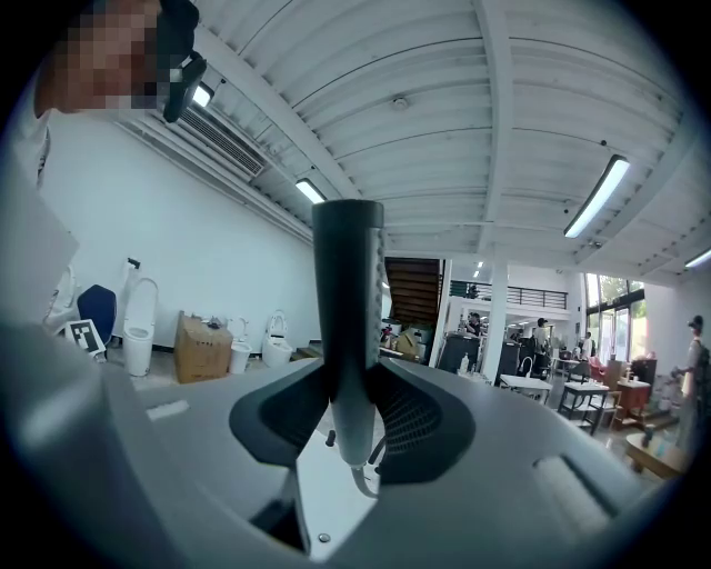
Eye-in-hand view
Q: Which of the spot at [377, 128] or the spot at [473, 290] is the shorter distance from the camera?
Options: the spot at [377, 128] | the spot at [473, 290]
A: the spot at [377, 128]
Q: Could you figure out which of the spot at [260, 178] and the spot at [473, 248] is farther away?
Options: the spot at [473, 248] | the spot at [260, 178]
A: the spot at [473, 248]
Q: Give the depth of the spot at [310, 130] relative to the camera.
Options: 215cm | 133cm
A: 133cm
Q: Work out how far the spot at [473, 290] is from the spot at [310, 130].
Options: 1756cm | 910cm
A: 910cm
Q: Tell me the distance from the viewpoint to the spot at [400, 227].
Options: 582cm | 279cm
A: 279cm
